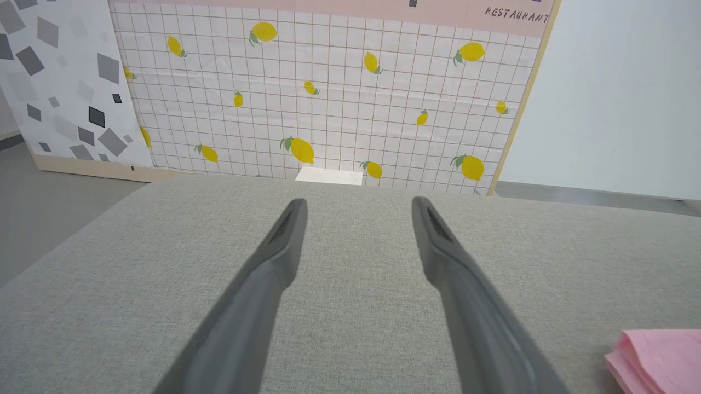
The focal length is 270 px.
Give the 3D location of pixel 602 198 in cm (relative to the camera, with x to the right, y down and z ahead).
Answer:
(110.3, 5.6, 111.6)

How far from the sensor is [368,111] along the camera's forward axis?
0.839 metres

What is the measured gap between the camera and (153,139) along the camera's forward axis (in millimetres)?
935

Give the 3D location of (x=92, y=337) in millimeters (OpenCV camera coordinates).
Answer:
(-196, 117, 193)

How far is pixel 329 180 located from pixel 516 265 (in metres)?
0.662

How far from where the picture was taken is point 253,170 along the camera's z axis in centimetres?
95.8

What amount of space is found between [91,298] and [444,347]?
30.1 cm

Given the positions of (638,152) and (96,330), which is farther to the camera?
(638,152)

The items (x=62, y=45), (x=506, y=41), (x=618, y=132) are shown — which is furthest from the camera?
(x=618, y=132)

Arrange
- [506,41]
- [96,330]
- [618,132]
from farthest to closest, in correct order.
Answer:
[618,132], [506,41], [96,330]

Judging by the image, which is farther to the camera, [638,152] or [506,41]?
[638,152]

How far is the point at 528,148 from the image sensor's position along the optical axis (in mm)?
1037

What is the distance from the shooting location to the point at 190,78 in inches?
32.35

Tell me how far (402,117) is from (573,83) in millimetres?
644

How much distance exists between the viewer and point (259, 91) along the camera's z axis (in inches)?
32.63

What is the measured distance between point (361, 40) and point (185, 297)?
74.4 centimetres

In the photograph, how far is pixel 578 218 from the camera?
38.2cm

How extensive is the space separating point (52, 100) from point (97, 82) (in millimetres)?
228

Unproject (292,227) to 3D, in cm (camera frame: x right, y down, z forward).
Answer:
(-1.9, 1.4, 9.1)

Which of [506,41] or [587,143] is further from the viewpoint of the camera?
[587,143]

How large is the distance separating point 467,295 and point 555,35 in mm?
1135

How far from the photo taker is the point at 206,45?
771 millimetres

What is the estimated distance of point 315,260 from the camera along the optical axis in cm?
26.8
